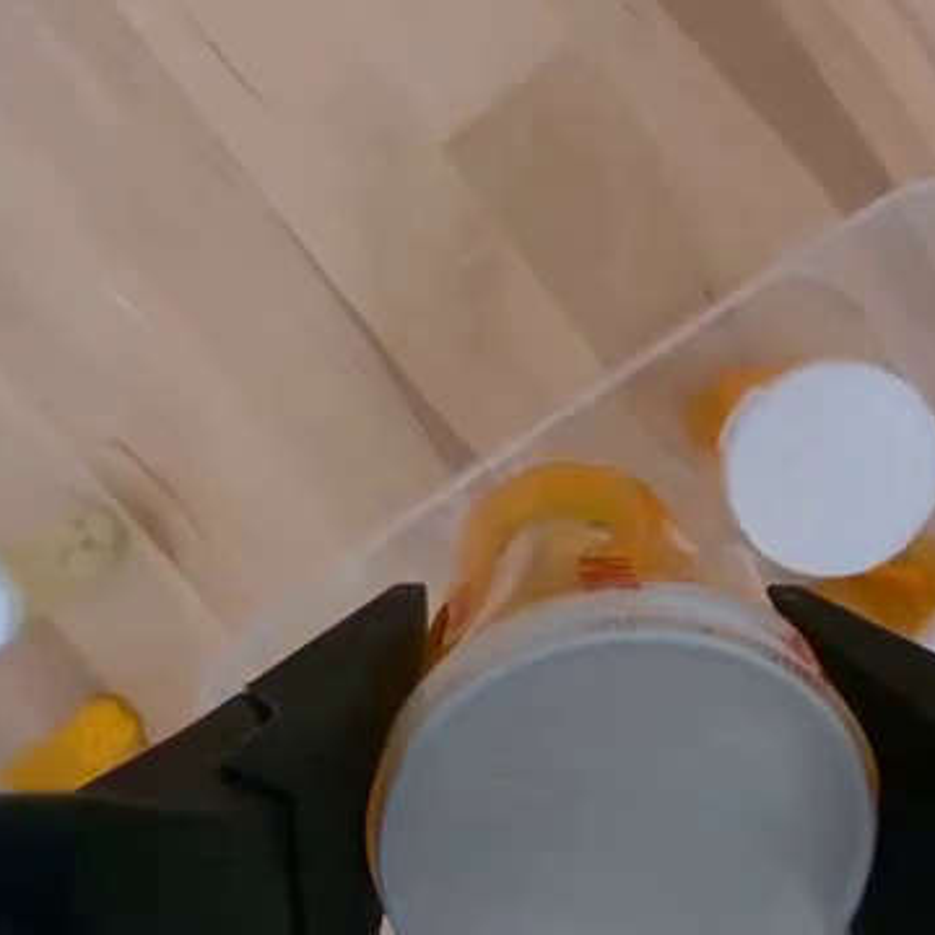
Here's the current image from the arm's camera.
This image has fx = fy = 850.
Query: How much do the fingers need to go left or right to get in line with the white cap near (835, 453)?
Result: Around 5.2 centimeters right.
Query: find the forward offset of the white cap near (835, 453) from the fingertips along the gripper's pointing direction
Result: Around 6.8 centimeters to go.
